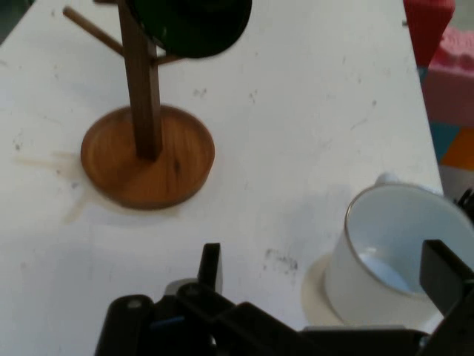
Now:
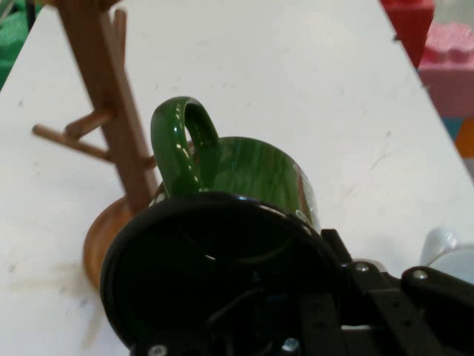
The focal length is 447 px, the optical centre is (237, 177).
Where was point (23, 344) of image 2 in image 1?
[17, 206]
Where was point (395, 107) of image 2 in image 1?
[386, 83]
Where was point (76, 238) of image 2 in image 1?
[78, 134]
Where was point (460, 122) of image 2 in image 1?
[458, 128]
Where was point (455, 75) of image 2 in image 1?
[462, 81]
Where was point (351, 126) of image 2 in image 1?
[342, 91]
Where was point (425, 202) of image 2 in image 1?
[389, 165]
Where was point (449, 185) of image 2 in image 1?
[414, 156]
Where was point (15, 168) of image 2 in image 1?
[36, 67]
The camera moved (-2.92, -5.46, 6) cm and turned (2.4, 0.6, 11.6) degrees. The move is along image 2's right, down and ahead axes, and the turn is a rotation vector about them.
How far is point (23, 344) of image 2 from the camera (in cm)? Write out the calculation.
Match in image 1: (17, 206)
Lens distortion: small
Corrected for the turn = (17, 206) rotated by (-2.4, -0.6, -11.6) degrees = (22, 270)
Parallax in y = 270 - 344 = -74 px
Pixels from centre = 270 - 177 = 93 px
Depth = (focal length · move down - pixels from centre · move ahead) / parallax = (447 · (-5.46) - 93 · 6) / (-74) = (-2440.62 - 558) / (-74) = -2998.62 / (-74) = 40.5 cm
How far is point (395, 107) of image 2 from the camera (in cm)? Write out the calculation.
Match in image 1: (386, 83)
Lens distortion: small
Corrected for the turn = (386, 83) rotated by (-2.4, -0.6, -11.6) degrees = (360, 75)
Parallax in x = 360 - 395 = -35 px
Pixels from centre = 360 - 237 = 123 px
Depth = (focal length · move right - pixels from centre · move ahead) / parallax = (447 · (-2.92) - 123 · 6) / (-35) = (-1305.24 - 738) / (-35) = -2043.24 / (-35) = 58.4 cm
